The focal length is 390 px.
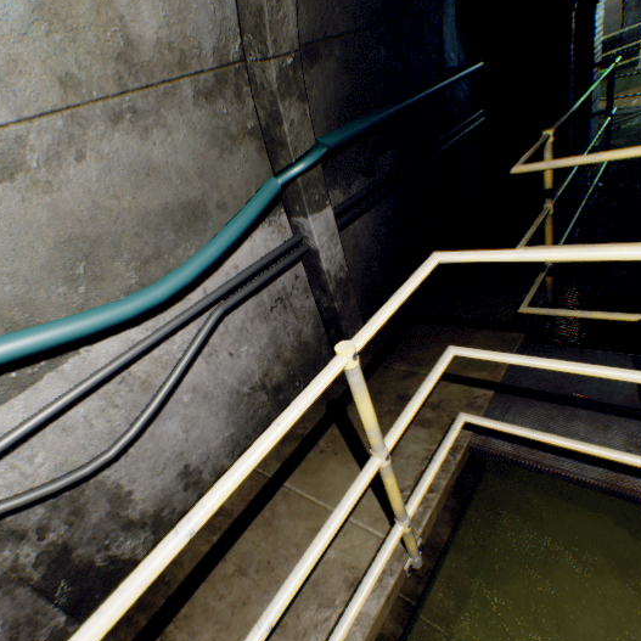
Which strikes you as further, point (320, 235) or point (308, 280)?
point (308, 280)

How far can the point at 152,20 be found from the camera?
1.91 meters

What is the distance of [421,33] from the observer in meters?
3.94

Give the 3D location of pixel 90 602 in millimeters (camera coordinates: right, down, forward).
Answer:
(-1298, 1594, 2046)

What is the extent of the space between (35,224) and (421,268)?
169 centimetres

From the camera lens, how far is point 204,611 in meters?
1.88

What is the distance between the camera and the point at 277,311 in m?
2.94

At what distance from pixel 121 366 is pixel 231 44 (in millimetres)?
1913

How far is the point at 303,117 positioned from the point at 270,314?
132 cm

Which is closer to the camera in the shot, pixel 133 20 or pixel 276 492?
pixel 133 20

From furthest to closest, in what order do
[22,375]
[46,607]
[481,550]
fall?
[481,550]
[46,607]
[22,375]

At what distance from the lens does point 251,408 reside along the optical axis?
283 cm

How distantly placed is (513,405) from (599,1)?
762cm

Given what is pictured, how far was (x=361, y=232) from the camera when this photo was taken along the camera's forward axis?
3661 mm

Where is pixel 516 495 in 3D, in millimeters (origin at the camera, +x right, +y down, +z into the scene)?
(1487, 1345, 2950)

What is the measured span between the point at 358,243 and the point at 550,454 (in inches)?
89.3

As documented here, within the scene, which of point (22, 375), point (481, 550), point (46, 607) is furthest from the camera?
point (481, 550)

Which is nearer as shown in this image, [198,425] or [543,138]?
[198,425]

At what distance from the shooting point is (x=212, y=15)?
214 cm

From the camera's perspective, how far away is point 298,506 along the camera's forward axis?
226 centimetres

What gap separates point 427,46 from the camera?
161 inches

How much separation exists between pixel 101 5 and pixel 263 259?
144cm

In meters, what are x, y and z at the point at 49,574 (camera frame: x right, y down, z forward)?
(-1.40, 1.32, 1.88)
